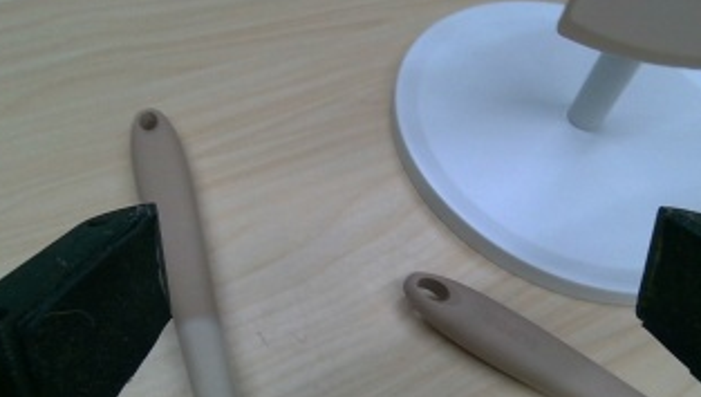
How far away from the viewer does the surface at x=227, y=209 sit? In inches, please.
The camera sees the surface at x=227, y=209 at a depth of 8.9 inches.
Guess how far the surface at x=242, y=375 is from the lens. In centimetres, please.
Looking through the camera, the surface at x=242, y=375 is about 18.4 centimetres away.
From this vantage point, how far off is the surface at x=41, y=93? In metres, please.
From the viewpoint of this photo, the surface at x=41, y=93 is 0.258 metres away.
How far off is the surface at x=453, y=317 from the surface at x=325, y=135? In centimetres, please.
Straight-line distance, the surface at x=325, y=135 to the surface at x=453, y=317: 11.7 centimetres.
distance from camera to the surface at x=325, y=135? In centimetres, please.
The depth of the surface at x=325, y=135 is 25.6 centimetres.
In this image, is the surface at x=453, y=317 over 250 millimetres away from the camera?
no
